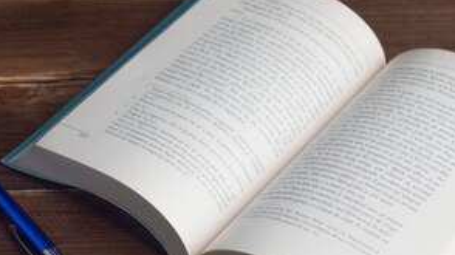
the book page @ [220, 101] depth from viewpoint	93.6 cm
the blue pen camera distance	92.1 cm
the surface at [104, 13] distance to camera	108.4 cm
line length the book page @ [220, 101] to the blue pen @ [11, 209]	13.9 cm
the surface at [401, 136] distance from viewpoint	90.8 cm
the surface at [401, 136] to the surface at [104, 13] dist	25.5 cm
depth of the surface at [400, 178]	88.4 cm
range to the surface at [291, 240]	85.4 cm
